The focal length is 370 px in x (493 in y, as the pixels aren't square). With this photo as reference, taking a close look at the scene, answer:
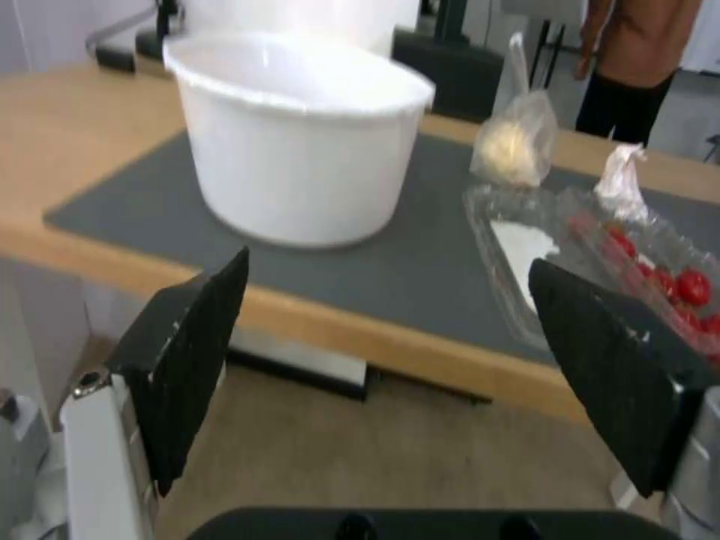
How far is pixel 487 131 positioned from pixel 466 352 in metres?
0.30

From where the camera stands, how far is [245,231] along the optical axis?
286mm

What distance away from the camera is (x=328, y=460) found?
43.39 inches

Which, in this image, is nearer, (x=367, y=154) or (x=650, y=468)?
(x=650, y=468)

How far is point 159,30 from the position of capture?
0.68 meters

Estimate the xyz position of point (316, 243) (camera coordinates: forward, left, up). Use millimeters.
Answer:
(288, 33, 18)

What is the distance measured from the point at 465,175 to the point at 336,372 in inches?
35.69

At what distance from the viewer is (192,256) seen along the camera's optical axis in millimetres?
263

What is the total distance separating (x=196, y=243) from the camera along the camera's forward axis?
27.4 centimetres

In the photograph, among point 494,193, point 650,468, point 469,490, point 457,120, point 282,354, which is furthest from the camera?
point 282,354

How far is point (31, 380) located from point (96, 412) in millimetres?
530

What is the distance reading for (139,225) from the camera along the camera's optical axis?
277mm

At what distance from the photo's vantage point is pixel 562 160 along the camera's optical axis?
0.61 metres

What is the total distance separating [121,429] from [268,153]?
197 millimetres

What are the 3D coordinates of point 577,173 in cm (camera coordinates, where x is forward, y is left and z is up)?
(56.7, -34.1, 11.8)

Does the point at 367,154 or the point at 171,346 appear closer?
the point at 171,346

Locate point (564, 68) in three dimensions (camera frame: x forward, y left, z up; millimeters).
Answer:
(2968, -1681, 1265)

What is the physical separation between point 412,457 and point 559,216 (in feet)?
2.91

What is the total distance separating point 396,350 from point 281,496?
90.0cm

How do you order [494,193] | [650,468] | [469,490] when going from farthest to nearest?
[469,490] > [494,193] > [650,468]

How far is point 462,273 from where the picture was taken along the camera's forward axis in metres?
0.31

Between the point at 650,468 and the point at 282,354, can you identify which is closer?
the point at 650,468

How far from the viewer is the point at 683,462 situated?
0.07 meters
